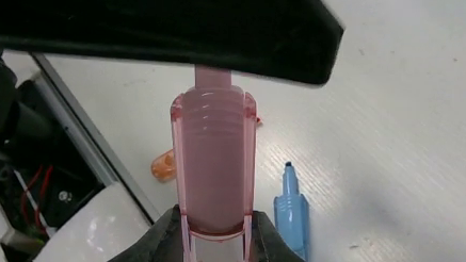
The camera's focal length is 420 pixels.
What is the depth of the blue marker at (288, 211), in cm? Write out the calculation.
Real size: about 2.7 cm
Opposite edges: (274, 211), (307, 211)
Apparent size = 307 - 274 = 33 px
Depth = focal length * real size / apparent size = 420 * 2.7 / 33 = 34.4 cm
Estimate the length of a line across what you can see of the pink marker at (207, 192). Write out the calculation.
Real size: about 2.5 cm
Opposite edges: (178, 191), (253, 194)
Apparent size = sqrt((253 - 178)^2 + (194 - 191)^2) = 75 px
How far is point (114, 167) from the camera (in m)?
0.431
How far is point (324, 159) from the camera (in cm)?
35.5
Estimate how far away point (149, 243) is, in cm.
10.8
